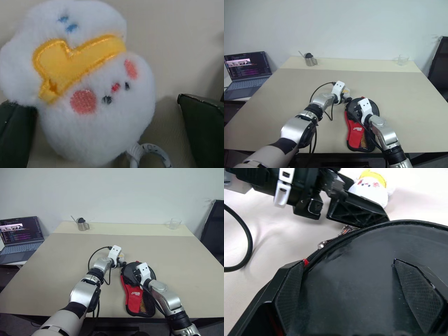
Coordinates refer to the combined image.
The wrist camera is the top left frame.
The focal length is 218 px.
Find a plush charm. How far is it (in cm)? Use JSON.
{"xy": [81, 82], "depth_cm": 7.7}
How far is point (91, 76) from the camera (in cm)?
7.7
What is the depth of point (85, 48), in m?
0.081
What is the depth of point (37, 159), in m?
0.091
